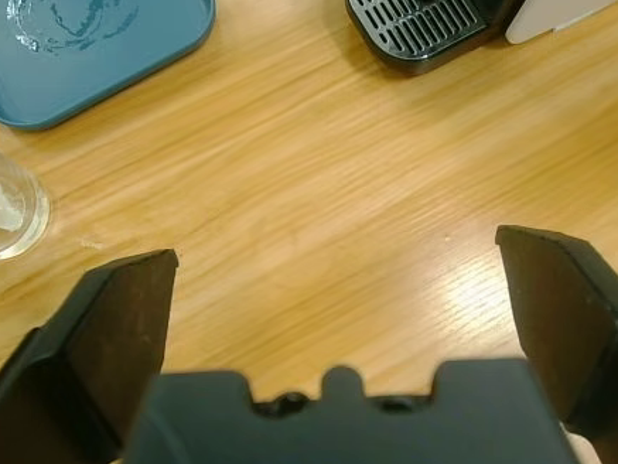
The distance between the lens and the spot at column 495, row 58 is 12 in.
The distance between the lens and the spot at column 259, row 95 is 12 in.
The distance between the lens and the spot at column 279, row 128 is 12 in.
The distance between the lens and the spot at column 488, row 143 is 12 in.
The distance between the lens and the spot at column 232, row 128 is 12 in.
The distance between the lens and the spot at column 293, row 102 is 12 in.
